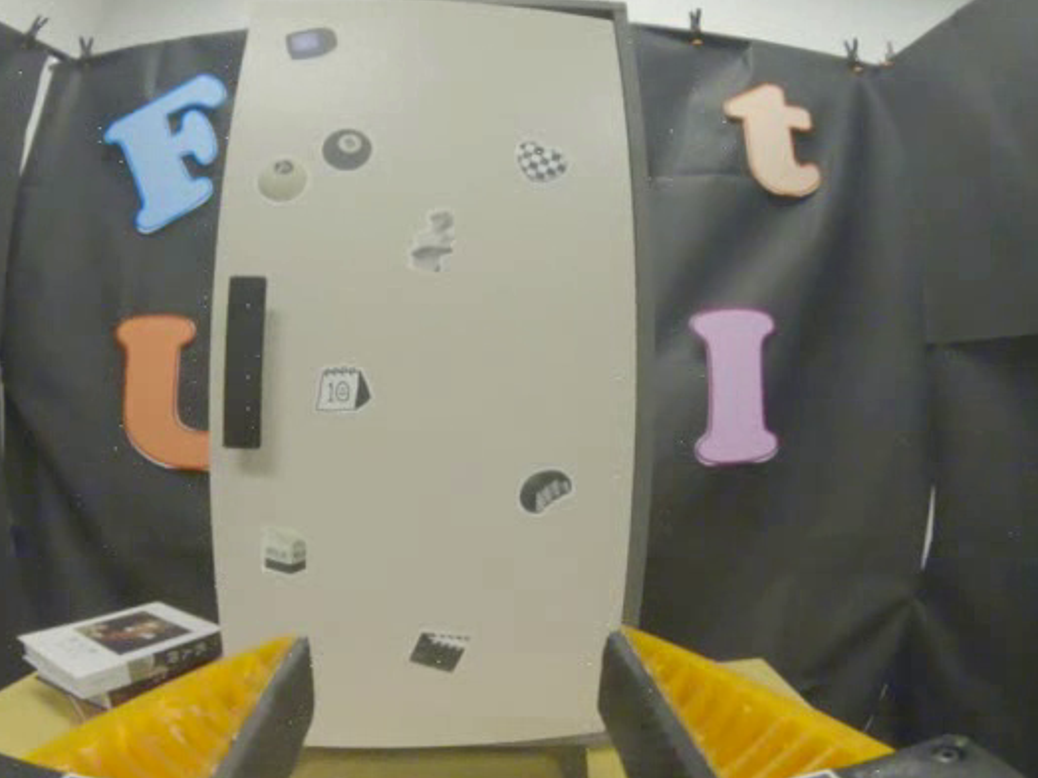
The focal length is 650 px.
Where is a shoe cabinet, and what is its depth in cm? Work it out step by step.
Pixel: (429, 384)
Endpoints: (209, 374), (638, 376)
Size in pixels = √((638 − 209)² + (376 − 374)²) = 429 px
True size ≈ 34.0 cm
Distance from the camera = focal length × true size ÷ size in pixels = 650 × 34.0 ÷ 429 = 51.5 cm
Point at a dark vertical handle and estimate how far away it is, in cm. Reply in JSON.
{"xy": [243, 362], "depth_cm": 48.6}
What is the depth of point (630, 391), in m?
0.508
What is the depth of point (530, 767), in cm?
65.6
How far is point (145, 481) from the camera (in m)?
1.052
